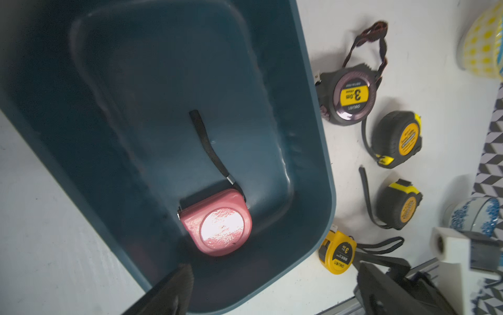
Prompt: Compute the lateral displacement of the black-and-yellow tape measure at (400,197) from the center of the fingertips.
1) 9 inches to the left 2) 9 inches to the right
Response: 2)

Prompt: I need the distance from the fingertips to the teal storage box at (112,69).
1) 13 inches 2) 7 inches 3) 25 inches
Response: 2)

Prompt: How far is the black-and-yellow tape measure at (400,197) in front of your fingers, counting only the gripper's forward direction?
1) 7 inches 2) 14 inches
Response: 1)

